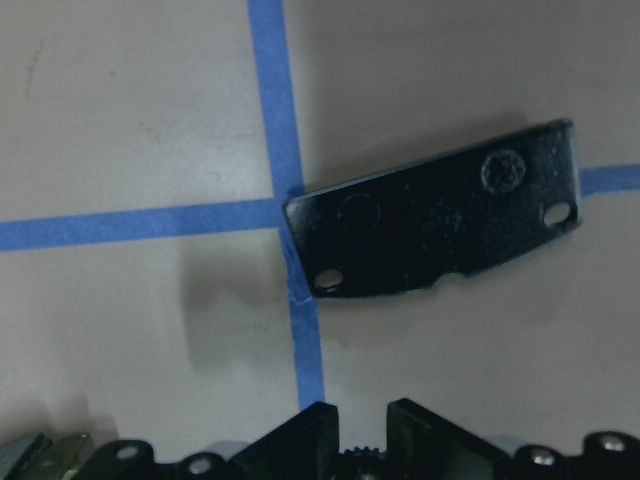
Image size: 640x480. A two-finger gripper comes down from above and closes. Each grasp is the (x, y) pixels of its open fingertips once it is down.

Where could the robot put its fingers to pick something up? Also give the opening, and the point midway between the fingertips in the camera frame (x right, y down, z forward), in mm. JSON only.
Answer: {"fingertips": [[410, 118], [451, 303]], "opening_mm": 65, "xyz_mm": [36, -8, 151]}

